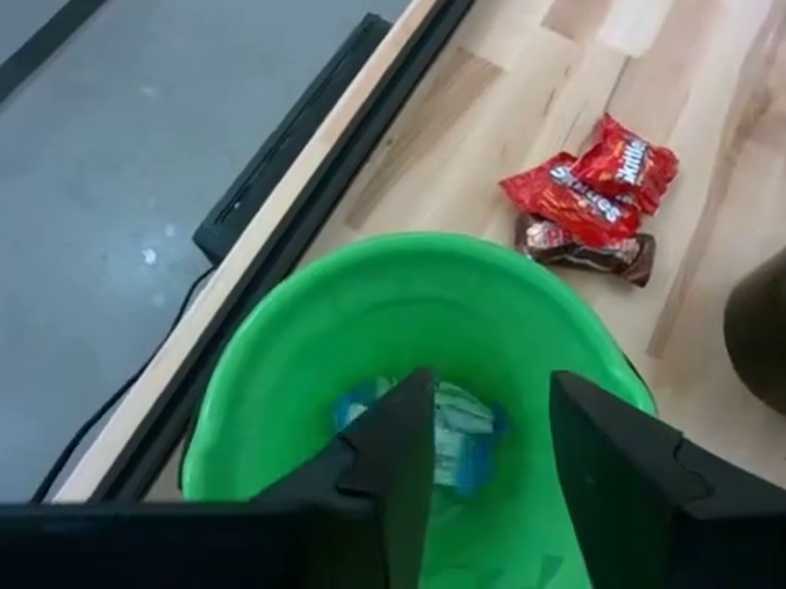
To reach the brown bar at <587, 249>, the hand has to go right.
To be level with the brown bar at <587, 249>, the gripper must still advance 9.4 in.
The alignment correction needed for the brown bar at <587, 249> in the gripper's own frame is 3.1 in to the right and 1.2 in down.
